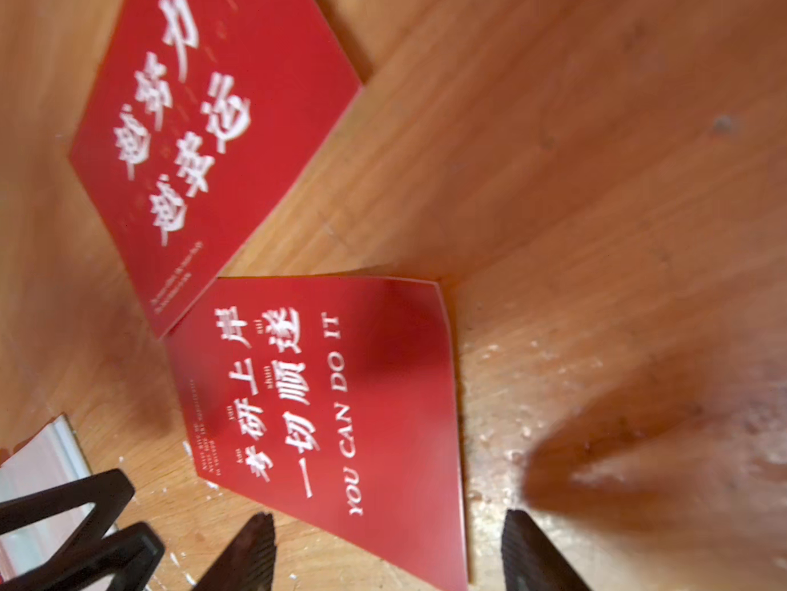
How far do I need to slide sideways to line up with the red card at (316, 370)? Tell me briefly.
Looks like 1.0 inches to the left.
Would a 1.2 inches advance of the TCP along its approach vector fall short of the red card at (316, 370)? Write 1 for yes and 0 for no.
1
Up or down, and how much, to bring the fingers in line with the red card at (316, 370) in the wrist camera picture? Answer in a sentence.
I'd say 0.6 inches up.
